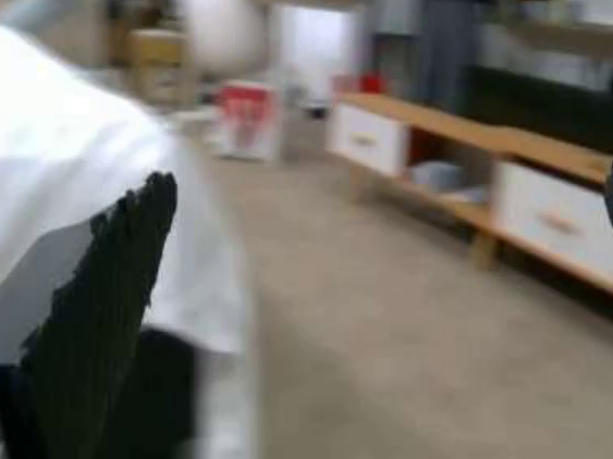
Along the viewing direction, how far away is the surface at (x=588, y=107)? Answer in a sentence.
The distance between the lens and the surface at (x=588, y=107) is 176.8 centimetres.

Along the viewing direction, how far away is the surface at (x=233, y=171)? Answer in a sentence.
The distance between the lens and the surface at (x=233, y=171) is 282.9 centimetres.

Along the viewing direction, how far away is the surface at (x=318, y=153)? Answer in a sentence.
The distance between the lens and the surface at (x=318, y=153) is 330.4 centimetres.

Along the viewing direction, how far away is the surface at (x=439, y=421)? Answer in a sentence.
The distance between the lens and the surface at (x=439, y=421) is 121.2 centimetres.

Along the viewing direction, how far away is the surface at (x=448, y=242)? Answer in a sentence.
The distance between the lens and the surface at (x=448, y=242) is 217.5 centimetres.

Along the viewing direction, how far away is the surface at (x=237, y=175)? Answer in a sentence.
The distance between the lens and the surface at (x=237, y=175) is 275.4 centimetres.

